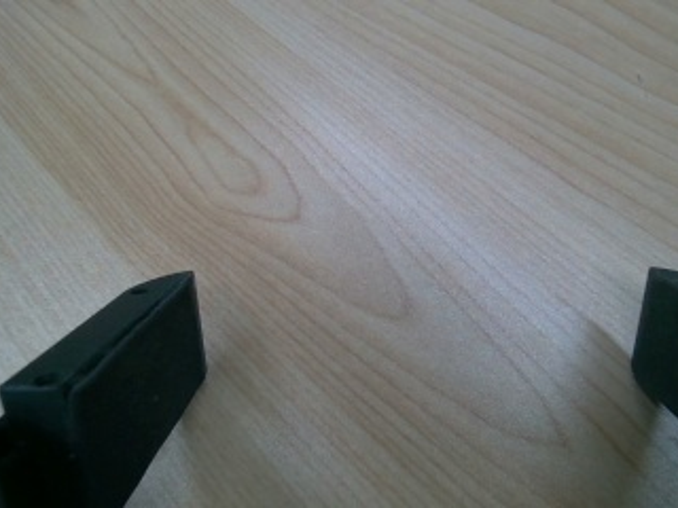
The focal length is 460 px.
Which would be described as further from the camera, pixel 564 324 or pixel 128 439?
pixel 564 324

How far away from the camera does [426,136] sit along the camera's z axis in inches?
5.00

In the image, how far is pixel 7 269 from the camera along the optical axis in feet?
0.381

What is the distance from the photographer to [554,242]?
0.358 ft

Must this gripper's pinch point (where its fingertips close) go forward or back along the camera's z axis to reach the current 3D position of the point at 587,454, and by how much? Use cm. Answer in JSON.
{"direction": "back", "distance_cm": 2.5}

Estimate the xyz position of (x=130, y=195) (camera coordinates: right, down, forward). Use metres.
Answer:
(-0.054, -0.015, 0.124)

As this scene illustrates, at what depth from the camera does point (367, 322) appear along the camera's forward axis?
0.104m

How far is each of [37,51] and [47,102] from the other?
0.024 m

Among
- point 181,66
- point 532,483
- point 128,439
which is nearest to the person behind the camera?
point 128,439

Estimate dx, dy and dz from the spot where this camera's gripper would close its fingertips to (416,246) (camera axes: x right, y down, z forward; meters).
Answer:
(0.001, -0.008, 0.000)

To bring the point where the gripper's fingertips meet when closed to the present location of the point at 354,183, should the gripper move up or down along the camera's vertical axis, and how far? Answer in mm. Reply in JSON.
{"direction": "up", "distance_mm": 25}

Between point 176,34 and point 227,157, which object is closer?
point 227,157

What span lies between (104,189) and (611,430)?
0.436ft

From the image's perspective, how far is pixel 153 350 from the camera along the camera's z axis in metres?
0.071

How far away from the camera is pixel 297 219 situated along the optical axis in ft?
0.385

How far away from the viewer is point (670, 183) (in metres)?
0.115

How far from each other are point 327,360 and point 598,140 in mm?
95

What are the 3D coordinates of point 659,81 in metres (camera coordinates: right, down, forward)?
(0.097, -0.052, 0.131)

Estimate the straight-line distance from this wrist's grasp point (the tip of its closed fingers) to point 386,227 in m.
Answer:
0.015

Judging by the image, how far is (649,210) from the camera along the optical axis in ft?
0.365

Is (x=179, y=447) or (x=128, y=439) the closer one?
(x=128, y=439)

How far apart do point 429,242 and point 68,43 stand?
13.3cm

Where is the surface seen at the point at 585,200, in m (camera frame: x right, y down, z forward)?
(0.064, -0.014, 0.114)

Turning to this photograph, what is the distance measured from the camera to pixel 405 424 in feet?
0.302

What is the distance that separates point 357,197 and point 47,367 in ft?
0.257

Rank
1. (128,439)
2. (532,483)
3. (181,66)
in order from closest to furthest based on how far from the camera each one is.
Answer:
(128,439), (532,483), (181,66)

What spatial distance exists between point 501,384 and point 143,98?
4.96 inches
